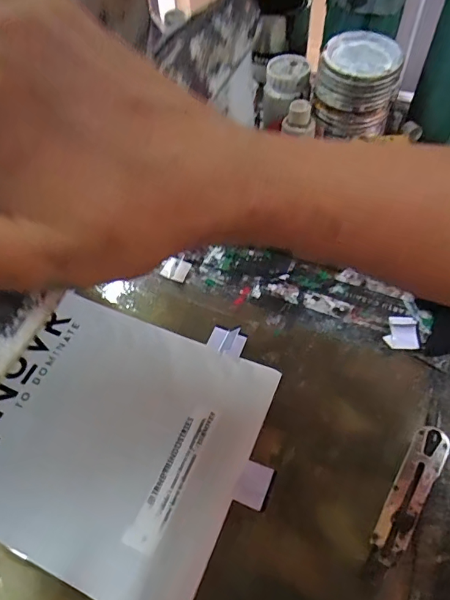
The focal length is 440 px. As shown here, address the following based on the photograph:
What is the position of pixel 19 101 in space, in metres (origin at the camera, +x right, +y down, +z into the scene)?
(-0.058, -0.056, 0.122)

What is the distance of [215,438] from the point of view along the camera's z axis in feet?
1.463

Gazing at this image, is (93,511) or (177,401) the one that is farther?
(177,401)

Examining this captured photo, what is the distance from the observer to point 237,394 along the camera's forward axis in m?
0.468

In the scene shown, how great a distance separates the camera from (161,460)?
44.0 cm

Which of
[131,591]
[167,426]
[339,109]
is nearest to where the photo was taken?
[131,591]

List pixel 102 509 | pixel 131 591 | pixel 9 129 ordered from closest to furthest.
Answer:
pixel 9 129 → pixel 131 591 → pixel 102 509

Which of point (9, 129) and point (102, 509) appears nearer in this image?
point (9, 129)

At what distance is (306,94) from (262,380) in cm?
40.2

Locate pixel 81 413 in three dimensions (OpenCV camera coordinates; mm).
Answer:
(-145, 115, 449)

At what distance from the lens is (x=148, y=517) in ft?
1.343

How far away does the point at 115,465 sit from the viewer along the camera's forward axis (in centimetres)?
43.5

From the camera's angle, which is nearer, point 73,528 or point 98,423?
point 73,528

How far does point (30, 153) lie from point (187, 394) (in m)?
0.374

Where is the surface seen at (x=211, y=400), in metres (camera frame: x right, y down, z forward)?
(-0.014, 0.105, 0.466)

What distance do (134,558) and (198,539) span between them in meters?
0.057

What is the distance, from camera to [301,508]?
1.757 ft

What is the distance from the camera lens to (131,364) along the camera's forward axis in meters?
0.479

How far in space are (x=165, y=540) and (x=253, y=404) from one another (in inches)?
5.84

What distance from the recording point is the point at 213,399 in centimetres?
46.7

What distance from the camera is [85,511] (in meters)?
0.410

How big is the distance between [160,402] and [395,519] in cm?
24.3

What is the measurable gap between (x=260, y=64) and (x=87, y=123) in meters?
0.612
